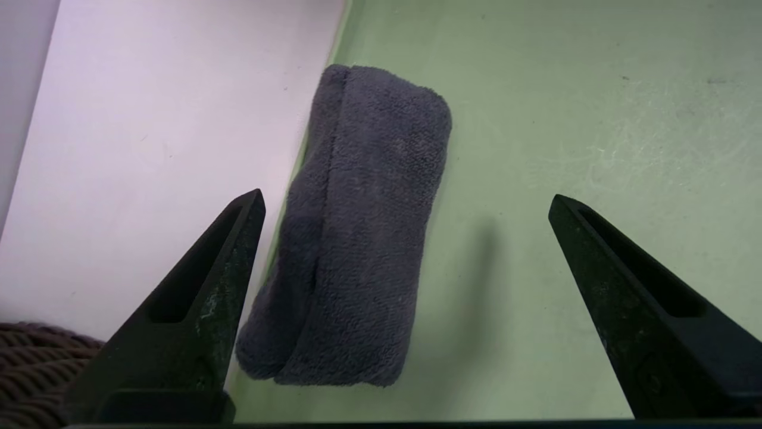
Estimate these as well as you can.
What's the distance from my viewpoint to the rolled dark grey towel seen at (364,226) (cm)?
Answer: Estimated at 12.7 cm.
